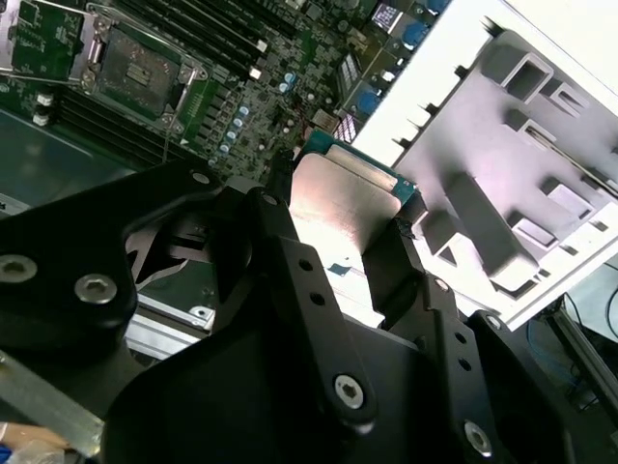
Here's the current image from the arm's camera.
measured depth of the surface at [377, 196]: 5.6 inches
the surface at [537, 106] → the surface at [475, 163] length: 2.8 inches
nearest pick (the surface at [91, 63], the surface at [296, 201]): the surface at [296, 201]
